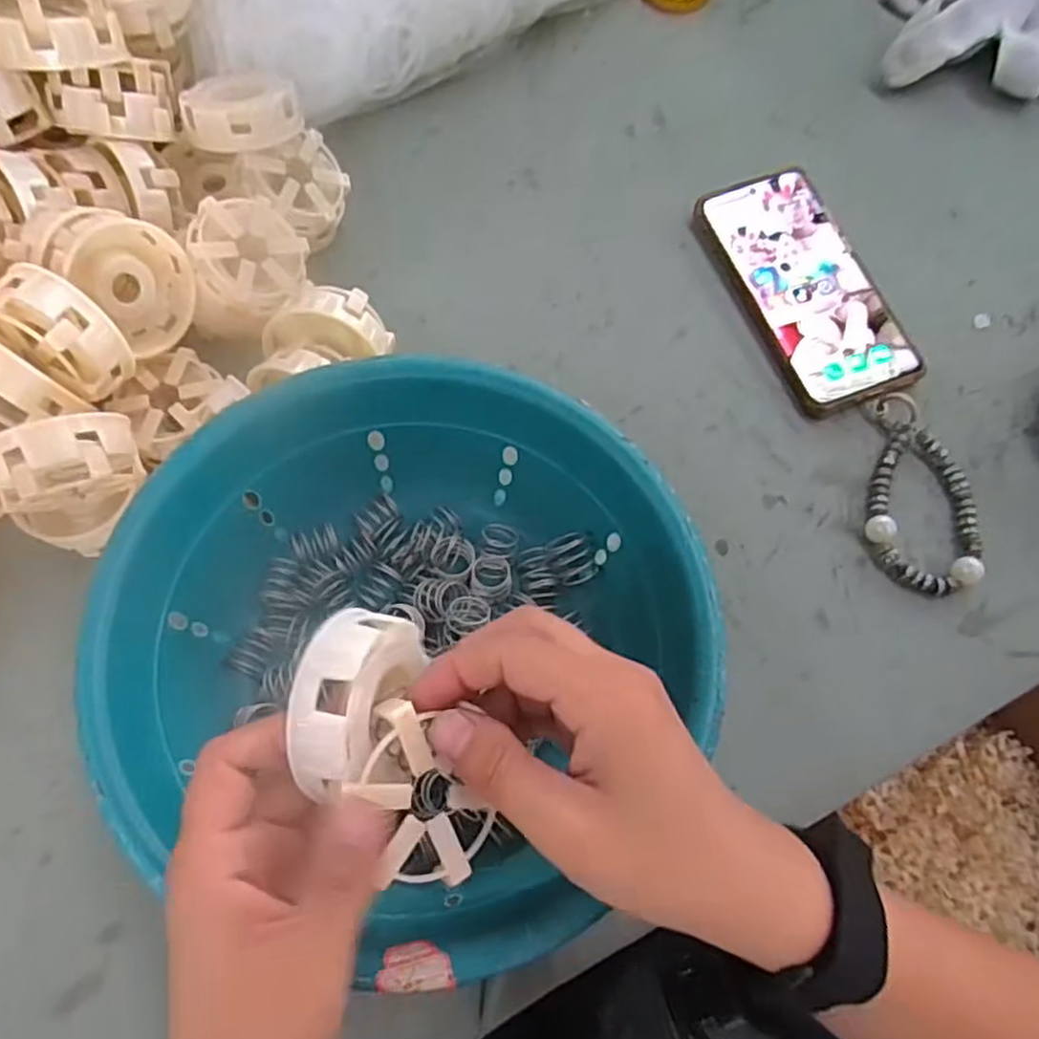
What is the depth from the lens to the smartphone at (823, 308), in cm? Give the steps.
Edges: (739, 183), (870, 400)
Actual size across the view ≈ 16.1 cm
Apparent size = √((870 - 739)² + (400 - 183)²) = 253 px
Focal length ≈ 710 px
Depth = focal length · actual size / apparent size = 710 · 16.1 / 253 = 45.2 cm
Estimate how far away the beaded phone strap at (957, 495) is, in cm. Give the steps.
Edges: (901, 391), (932, 598)
Actual size across the view ≈ 12.0 cm
Apparent size = √((932 - 901)² + (598 - 391)²) = 209 px
Depth = focal length · actual size / apparent size = 710 · 12.0 / 209 = 40.8 cm
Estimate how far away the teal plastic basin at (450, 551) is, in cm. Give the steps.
Edges: (74, 673), (724, 673)
Actual size across the view ≈ 31.4 cm
Apparent size = 724 - 74 = 650 px
Depth = focal length · actual size / apparent size = 710 · 31.4 / 650 = 34.3 cm
